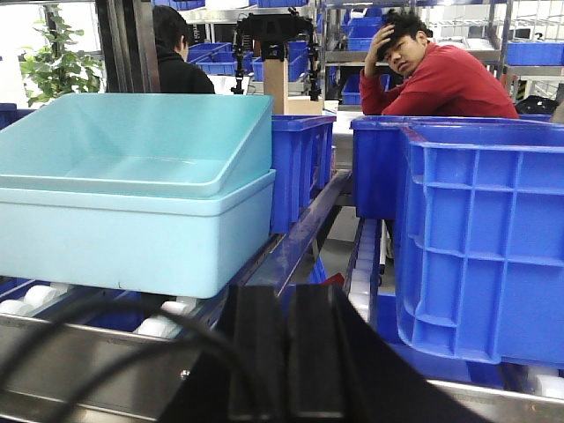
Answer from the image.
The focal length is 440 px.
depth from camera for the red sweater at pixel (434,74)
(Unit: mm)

1419 mm.

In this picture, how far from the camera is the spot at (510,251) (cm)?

31.1 cm.

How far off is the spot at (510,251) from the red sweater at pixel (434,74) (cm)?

123.7 cm.

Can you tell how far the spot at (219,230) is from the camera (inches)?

16.1 in.

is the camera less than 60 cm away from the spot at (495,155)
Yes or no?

Yes.

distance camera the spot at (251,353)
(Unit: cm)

8.9 cm.

